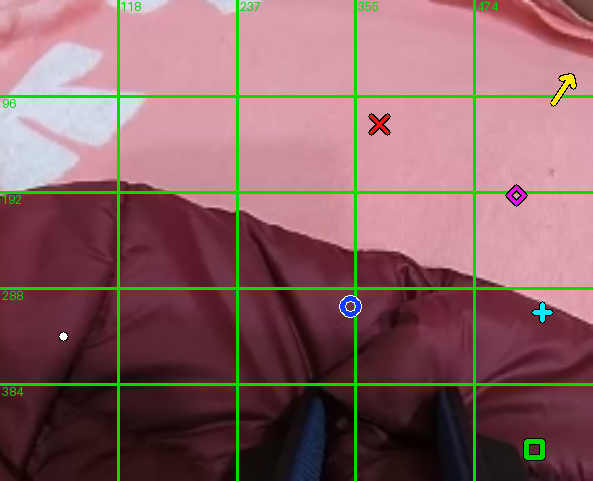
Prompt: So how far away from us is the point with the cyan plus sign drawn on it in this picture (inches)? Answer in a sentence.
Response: It's 4.8 in away.

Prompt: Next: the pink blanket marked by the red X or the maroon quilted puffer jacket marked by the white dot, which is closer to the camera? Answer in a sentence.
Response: The maroon quilted puffer jacket sits closer.

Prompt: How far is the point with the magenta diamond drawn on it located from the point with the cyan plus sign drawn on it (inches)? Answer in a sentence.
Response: The distance is about 2.4 in.

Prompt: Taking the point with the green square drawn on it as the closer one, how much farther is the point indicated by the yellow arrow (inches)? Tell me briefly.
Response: About 5.0 in further away.

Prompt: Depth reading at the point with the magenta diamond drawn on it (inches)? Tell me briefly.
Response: Depth: 6.6 in.

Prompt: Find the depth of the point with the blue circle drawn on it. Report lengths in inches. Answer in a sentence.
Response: I'd say 5.0 in.

